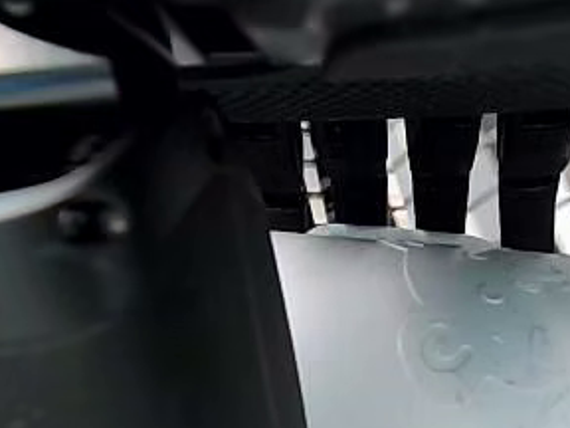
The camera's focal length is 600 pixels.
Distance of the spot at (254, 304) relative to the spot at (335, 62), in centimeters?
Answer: 2.4
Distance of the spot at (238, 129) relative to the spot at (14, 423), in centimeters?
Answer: 6.5
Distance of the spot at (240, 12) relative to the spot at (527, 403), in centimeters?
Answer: 7.5
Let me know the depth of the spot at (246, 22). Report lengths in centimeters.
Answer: 5.3
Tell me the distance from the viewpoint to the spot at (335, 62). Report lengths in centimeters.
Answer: 5.5
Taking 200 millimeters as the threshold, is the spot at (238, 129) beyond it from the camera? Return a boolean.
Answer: false
